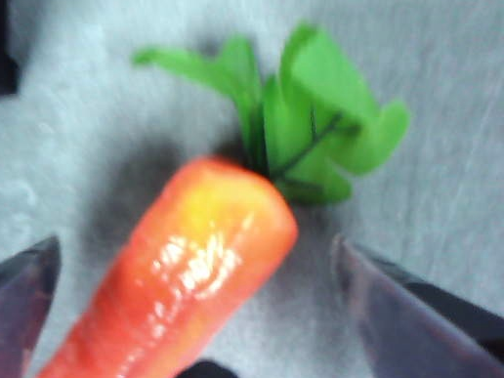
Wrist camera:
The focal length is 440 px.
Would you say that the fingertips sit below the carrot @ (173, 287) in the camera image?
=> No.
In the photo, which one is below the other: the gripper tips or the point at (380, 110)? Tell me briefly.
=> In the photo, the gripper tips are below the point at (380, 110).
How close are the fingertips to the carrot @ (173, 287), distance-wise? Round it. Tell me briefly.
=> The carrot @ (173, 287) lies roughly 0.02m from the fingertips.
